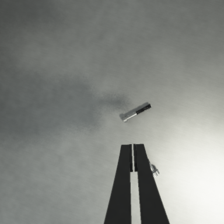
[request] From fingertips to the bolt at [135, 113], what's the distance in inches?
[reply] 3.4
